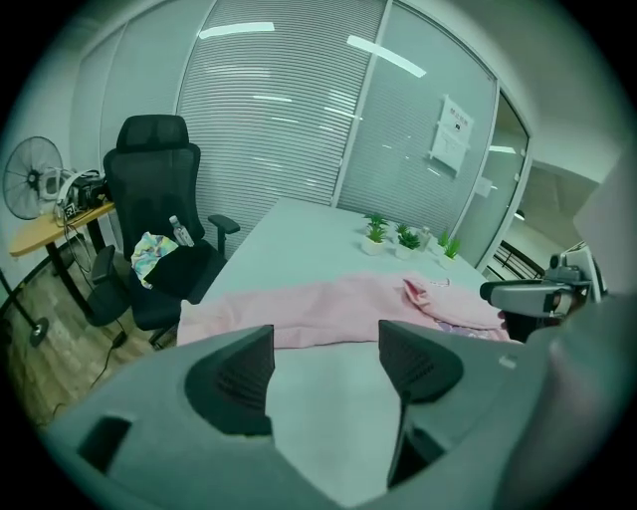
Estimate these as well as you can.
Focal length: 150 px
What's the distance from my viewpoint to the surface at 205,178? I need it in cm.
About 72.9 centimetres from the camera.
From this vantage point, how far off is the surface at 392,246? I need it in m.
0.537 metres.
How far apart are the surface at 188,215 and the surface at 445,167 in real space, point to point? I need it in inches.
Just about 66.3 inches.
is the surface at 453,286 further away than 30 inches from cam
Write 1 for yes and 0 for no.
0
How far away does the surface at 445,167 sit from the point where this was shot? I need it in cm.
I'd say 81.4 centimetres.
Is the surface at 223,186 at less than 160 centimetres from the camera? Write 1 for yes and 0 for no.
1
